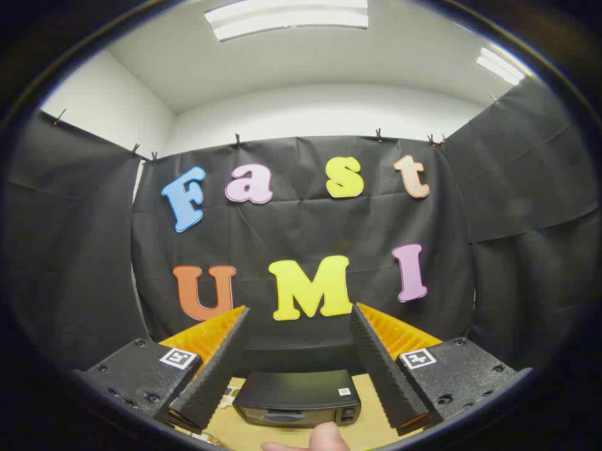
(1) distance from the spot at pixel (194, 129) to the spot at pixel (288, 316)? [feet] Roughly is fine. Leave out the unit.
Solution: 8
(2) Quick sanity check: the spot at pixel (373, 86) more than 4 feet out from the camera?
Solution: Yep
(3) Find the distance between the spot at pixel (288, 316) and the camera. [feet] Roughly is fine. Leave out the unit.
Solution: 3
(4) So how far is the spot at pixel (382, 124) from the spot at pixel (373, 86)? [feet] Roughly is fine. Leave out the unit.
Solution: 3
